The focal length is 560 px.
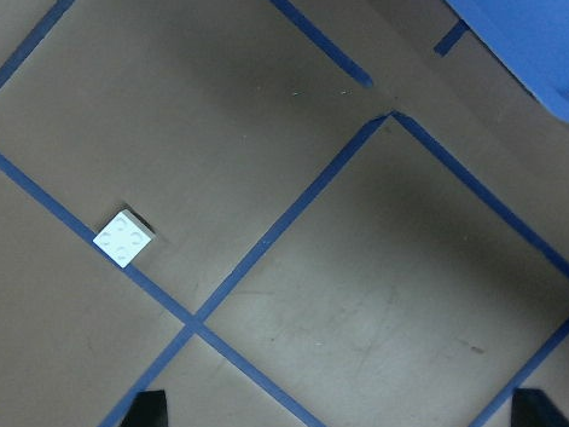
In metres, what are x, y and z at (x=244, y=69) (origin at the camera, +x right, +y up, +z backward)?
(-0.031, 0.111, -0.429)

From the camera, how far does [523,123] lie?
0.440 metres

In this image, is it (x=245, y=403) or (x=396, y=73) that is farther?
(x=245, y=403)

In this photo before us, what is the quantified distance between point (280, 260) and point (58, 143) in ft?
0.640

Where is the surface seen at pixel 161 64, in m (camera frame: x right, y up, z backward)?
(-0.094, 0.114, -0.427)

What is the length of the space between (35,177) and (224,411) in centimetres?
24.1

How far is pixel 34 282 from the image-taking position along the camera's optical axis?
17.67 inches

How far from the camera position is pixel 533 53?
1.404ft

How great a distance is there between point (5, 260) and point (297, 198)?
23.4 centimetres

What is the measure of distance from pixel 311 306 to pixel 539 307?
0.191 meters

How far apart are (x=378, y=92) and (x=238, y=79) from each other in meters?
0.110

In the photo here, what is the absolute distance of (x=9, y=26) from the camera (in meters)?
0.420

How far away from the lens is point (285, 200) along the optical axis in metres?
0.445

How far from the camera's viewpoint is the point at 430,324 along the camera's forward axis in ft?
1.519

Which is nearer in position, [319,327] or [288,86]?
[288,86]

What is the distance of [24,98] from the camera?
16.84 inches

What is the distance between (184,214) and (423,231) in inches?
7.57

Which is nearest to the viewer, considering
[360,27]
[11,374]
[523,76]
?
[523,76]

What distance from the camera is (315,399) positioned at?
470 millimetres

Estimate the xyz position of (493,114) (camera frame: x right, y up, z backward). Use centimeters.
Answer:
(16.6, 7.9, -43.8)

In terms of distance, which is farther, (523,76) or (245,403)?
(245,403)

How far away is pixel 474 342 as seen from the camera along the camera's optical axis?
466 mm

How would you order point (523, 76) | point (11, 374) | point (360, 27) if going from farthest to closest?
1. point (11, 374)
2. point (360, 27)
3. point (523, 76)
